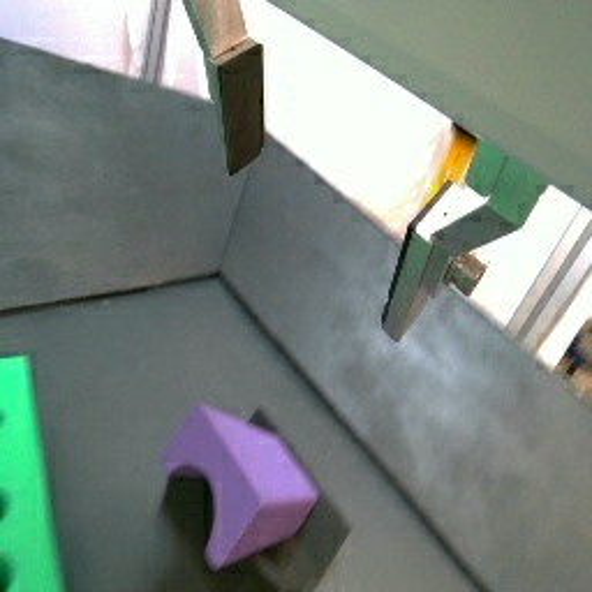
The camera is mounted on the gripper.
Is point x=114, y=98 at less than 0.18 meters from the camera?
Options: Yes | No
No
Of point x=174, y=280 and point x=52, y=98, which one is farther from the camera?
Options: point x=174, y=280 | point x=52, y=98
point x=174, y=280
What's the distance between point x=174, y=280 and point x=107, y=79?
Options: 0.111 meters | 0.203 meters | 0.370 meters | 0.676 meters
0.203 meters
